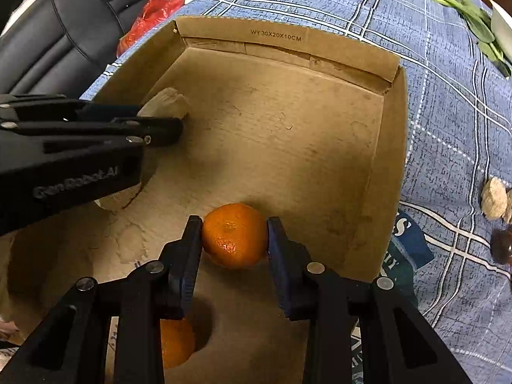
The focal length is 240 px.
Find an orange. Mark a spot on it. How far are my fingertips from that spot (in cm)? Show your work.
Where the fingertips would meet: at (233, 225), depth ≈ 12.9 cm
Orange: at (234, 231), depth ≈ 10.3 cm
Forward = object depth - fingertip depth = 10.3 - 12.9 = -2.6 cm
Right of the fingertips ≈ 0.0 cm
Down from the fingertips ≈ -0.5 cm
Straight-line distance = √(forward² + right² + down²) = √((-2.6)² + 0.0² + (-0.5)²) = 2.6 cm
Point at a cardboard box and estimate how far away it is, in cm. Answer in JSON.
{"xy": [296, 122], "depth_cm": 15.6}
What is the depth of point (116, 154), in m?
0.070
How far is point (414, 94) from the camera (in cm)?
14.9
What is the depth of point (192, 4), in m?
0.253
